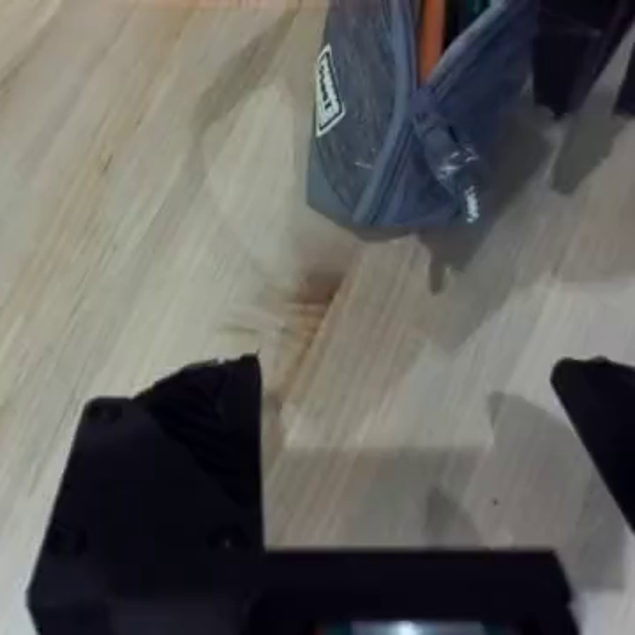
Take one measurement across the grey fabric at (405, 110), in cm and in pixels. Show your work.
Actual size ≈ 7.9 cm
Opposite edges: (324, 104), (500, 117)
Size in pixels = √((500 − 324)² + (117 − 104)²) = 176 px
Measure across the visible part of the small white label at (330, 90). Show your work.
Actual size ≈ 3.9 cm
Opposite edges: (330, 48), (330, 129)
Size in pixels = 129 − 48 = 81 px
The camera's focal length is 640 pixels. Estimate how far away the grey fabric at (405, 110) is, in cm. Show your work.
Distance from the camera = focal length × actual size / size in pixels = 640 × 7.9 / 176 = 28.7 cm
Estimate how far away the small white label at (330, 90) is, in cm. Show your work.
Distance from the camera = focal length × actual size / size in pixels = 640 × 3.9 / 81 = 30.8 cm
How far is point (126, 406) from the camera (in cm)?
16.0
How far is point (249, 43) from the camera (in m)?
0.36
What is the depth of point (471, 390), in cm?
29.7
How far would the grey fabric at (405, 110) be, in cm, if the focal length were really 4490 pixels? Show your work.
Distance from the camera = focal length × actual size / size in pixels = 4490 × 7.9 / 176 = 201.5 cm
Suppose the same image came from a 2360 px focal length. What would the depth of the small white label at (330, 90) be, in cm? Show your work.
Distance from the camera = focal length × actual size / size in pixels = 2360 × 3.9 / 81 = 113.6 cm
